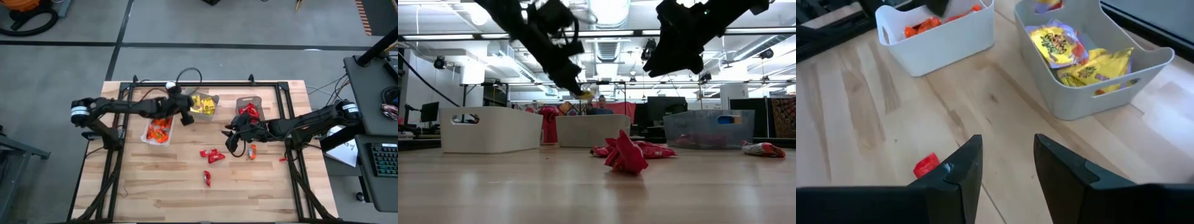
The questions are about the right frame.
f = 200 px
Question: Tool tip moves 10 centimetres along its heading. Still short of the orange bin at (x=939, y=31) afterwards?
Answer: Yes.

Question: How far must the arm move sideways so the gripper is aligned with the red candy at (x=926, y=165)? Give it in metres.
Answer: 0.095 left

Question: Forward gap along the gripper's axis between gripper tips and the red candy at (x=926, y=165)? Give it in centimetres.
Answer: 11.9

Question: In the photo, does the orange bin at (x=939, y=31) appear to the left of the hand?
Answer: Yes.

